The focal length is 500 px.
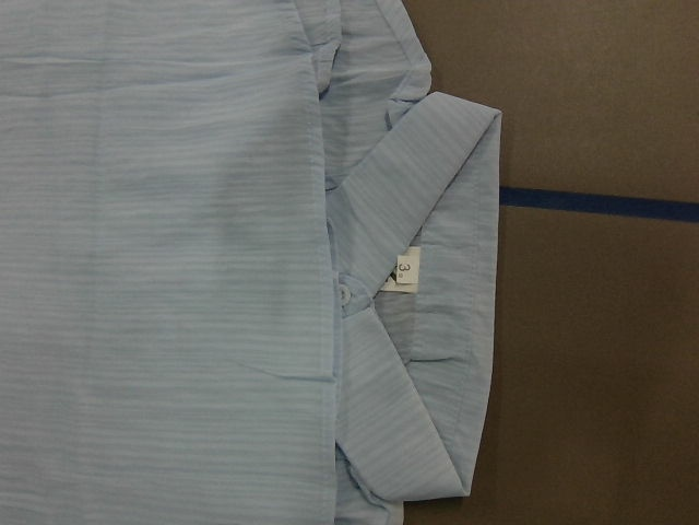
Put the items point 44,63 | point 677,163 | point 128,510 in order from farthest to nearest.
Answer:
point 44,63, point 128,510, point 677,163

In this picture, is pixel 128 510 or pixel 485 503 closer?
pixel 485 503

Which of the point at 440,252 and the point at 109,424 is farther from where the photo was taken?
the point at 109,424

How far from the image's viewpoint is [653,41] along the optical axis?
265 mm

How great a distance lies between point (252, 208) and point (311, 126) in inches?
2.32

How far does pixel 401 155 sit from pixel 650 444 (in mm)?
192

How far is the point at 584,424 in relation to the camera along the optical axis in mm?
254

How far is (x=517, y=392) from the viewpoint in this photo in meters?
0.262

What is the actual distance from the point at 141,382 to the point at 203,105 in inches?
6.72

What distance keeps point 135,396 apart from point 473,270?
0.209 meters

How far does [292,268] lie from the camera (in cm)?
28.6

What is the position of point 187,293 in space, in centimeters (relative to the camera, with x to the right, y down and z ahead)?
(-9.6, 1.9, 29.7)

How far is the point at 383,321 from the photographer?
10.91 inches

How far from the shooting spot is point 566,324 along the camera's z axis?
0.853 ft

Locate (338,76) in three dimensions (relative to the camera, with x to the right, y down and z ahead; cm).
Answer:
(-0.7, -10.8, 29.5)

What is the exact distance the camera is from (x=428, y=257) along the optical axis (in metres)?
0.273

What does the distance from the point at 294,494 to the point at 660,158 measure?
0.262m

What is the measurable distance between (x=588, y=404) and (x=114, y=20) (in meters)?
0.365

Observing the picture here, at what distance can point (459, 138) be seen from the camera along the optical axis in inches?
10.66

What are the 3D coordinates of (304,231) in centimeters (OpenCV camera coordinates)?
(-2.6, -1.7, 28.7)

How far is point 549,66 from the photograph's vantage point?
0.899 feet

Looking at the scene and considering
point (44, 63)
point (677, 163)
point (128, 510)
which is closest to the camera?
point (677, 163)
